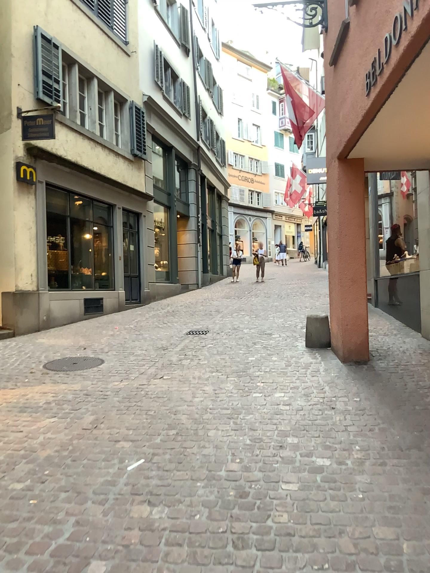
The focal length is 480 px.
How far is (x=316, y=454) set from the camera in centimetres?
296

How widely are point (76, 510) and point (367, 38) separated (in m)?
3.71

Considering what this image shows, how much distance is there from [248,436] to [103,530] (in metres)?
1.29

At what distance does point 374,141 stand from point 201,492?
3.51 meters

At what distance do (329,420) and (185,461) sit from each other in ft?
3.80

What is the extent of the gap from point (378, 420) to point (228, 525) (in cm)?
165

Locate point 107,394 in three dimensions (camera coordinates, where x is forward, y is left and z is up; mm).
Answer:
(4535, 1013, -1081)

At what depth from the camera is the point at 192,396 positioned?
4309mm

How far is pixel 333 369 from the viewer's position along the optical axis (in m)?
4.89

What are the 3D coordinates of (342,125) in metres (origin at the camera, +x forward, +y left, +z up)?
(4.56, -1.23, 1.48)

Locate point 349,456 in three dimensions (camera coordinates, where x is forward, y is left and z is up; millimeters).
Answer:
(2900, -822, -1072)

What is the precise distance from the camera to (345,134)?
450 cm

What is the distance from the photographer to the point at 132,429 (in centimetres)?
356

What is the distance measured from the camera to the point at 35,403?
4.38 metres

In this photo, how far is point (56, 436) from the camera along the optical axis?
352cm

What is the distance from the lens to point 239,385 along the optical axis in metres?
4.58

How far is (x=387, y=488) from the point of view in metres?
2.51
